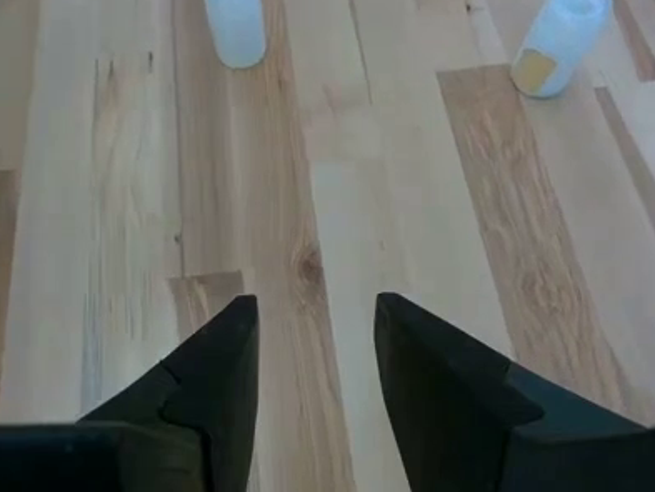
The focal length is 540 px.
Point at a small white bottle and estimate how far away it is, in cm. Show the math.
Pixel: (574, 14)
Opposite edges: (535, 22), (584, 54)
Size in the image = sqrt((584 - 535)^2 + (54 - 22)^2) = 59 px
Physical size: about 3.1 cm
Distance from the camera = focal length * physical size / size in the image = 540 * 3.1 / 59 = 28.4 cm
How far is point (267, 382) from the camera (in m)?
0.270
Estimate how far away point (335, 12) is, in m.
0.368
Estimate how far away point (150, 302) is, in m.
0.292
